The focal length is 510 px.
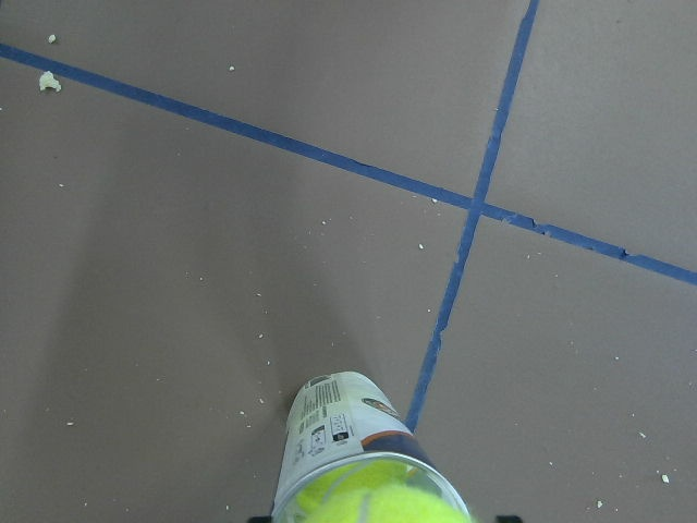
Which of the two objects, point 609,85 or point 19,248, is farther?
point 609,85

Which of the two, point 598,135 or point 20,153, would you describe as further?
point 598,135

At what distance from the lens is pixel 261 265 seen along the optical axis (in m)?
0.388

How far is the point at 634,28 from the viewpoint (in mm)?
420

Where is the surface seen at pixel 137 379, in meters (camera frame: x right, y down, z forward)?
(-0.157, 0.086, 0.378)

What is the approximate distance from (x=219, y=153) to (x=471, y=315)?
0.232m

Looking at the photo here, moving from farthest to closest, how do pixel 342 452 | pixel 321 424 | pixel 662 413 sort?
1. pixel 662 413
2. pixel 321 424
3. pixel 342 452

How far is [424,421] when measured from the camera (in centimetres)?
39.1

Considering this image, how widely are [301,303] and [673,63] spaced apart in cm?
36.8

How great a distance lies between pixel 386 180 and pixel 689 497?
35.2 centimetres

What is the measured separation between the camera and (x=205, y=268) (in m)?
0.385

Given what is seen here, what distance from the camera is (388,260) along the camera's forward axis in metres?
0.395

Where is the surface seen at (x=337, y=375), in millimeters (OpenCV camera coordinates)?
(-9, 79, 361)

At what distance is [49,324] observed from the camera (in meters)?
0.375

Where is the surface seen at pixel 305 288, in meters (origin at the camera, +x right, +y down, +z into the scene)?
(-0.033, 0.018, 0.389)

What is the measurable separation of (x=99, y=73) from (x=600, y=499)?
0.511 meters

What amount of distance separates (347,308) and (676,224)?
0.913ft

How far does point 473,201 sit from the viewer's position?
40.2cm

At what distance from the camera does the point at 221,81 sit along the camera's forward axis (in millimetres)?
393

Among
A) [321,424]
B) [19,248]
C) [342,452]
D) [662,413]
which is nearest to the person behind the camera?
[342,452]

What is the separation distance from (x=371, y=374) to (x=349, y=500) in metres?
0.205

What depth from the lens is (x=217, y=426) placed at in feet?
1.247

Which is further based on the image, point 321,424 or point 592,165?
point 592,165
